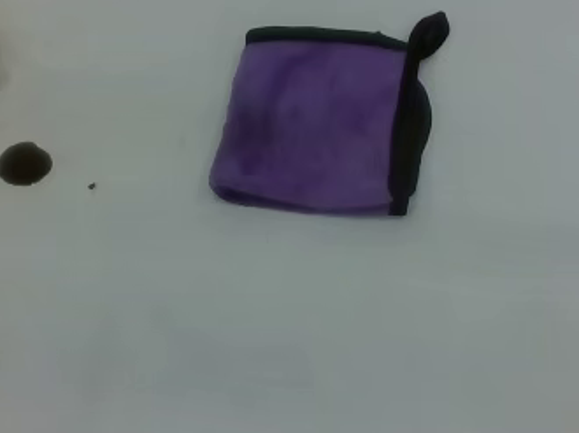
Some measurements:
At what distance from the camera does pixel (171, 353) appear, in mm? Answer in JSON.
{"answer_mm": 531}
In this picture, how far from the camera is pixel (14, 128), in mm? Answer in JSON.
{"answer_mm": 617}
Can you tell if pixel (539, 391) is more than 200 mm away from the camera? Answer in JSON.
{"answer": true}
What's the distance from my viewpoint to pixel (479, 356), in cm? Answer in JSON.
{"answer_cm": 52.0}
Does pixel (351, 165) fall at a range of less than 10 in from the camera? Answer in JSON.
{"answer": false}
